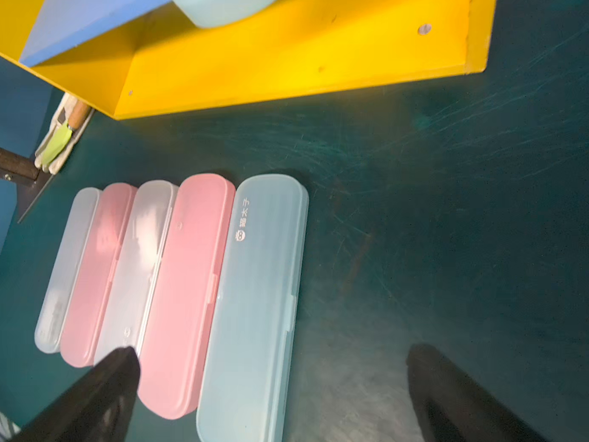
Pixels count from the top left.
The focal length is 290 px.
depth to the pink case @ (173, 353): 273 millimetres
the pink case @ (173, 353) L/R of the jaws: Left
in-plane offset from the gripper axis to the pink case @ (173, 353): Left: 90 millimetres, down: 154 millimetres
